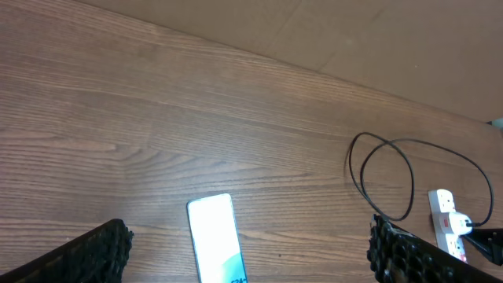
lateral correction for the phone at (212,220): left
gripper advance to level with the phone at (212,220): 0.256 m
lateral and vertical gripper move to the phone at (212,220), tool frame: left: 0.066 m; down: 0.235 m
